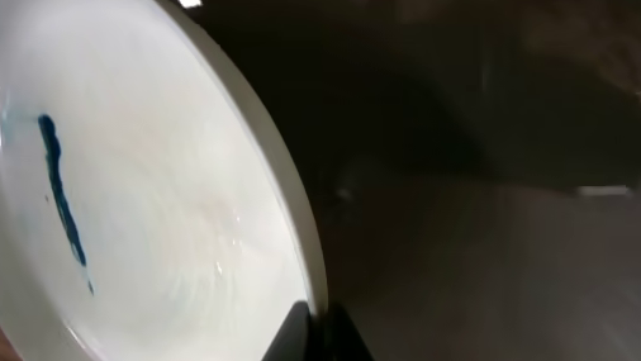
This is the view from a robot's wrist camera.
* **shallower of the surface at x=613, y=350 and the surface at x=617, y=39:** surface at x=617, y=39
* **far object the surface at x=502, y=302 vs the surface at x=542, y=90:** surface at x=502, y=302
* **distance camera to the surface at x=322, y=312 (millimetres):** 89
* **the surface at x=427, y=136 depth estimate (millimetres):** 145
